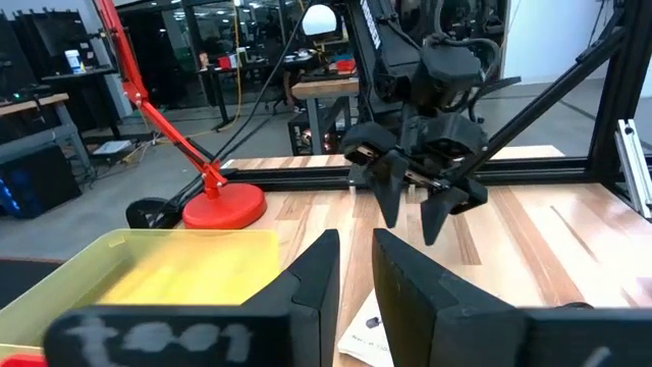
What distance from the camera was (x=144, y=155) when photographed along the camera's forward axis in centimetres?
381.3

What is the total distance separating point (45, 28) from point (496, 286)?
4.26 m

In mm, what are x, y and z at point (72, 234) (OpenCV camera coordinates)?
(-1797, 339, 2297)

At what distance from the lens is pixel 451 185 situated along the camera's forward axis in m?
0.42

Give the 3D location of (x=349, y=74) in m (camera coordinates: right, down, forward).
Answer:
(0.131, -0.672, 1.979)

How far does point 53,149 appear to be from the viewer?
275.2cm

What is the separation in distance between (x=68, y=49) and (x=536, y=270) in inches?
166.77

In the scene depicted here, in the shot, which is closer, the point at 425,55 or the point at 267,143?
the point at 425,55

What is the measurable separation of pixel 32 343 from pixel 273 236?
0.28m

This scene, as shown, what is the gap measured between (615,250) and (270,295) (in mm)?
507

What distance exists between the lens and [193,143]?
0.59 m

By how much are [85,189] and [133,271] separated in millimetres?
3321

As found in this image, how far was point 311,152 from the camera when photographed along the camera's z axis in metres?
2.49

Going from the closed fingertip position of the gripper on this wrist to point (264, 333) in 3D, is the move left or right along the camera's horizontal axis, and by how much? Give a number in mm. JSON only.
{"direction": "left", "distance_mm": 17}

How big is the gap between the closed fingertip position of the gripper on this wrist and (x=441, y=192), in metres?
0.33

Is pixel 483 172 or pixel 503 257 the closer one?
pixel 503 257

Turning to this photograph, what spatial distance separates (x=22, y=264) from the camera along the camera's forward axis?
2.05 metres

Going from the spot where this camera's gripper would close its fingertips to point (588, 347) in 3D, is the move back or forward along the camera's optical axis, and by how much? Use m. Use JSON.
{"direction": "back", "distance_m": 0.072}

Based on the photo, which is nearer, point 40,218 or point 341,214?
point 341,214

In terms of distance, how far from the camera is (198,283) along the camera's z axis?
43.7 cm

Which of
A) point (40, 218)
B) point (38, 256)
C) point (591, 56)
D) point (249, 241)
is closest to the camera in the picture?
point (249, 241)

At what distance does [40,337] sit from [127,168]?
3.63m

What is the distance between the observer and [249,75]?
397.6 cm

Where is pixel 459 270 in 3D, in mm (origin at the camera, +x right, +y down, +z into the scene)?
(163, 103, 405)

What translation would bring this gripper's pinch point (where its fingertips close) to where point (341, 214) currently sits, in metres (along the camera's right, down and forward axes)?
(0.013, 0.028, 0.448)

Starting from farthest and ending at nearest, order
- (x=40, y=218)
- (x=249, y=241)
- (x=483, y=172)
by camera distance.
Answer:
(x=40, y=218) > (x=483, y=172) > (x=249, y=241)

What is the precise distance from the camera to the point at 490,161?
24.80 inches
